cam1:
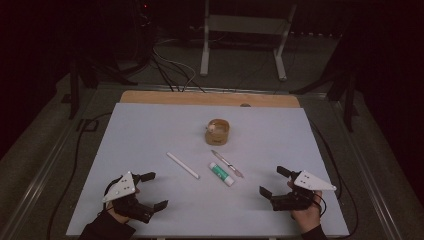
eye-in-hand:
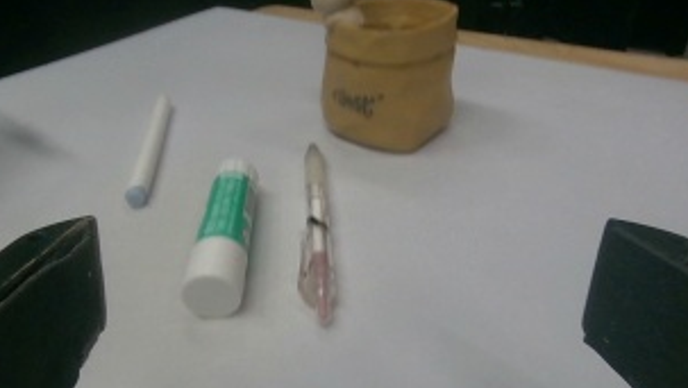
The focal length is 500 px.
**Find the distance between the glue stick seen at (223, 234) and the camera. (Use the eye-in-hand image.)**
The scene depth at the glue stick seen at (223, 234) is 21.5 centimeters.

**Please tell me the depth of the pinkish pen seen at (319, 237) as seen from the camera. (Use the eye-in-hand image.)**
The photo places the pinkish pen seen at (319, 237) at a depth of 24.5 centimeters.

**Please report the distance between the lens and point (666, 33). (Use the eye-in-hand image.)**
The photo places point (666, 33) at a depth of 175.2 centimeters.

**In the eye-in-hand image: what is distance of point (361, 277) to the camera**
Seen from the camera, point (361, 277) lies at a depth of 22.4 centimeters.

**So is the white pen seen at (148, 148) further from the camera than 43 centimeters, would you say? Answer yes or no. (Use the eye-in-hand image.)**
no

